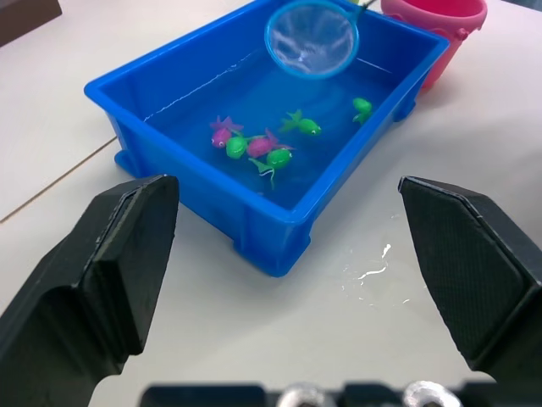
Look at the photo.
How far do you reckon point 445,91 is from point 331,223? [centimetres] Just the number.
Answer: 25.6
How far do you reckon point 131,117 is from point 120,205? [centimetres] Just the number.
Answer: 17.9
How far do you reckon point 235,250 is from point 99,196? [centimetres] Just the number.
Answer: 19.1
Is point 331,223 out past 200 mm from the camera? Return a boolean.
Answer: true
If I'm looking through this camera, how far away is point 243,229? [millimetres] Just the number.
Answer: 215
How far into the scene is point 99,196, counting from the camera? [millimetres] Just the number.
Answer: 72
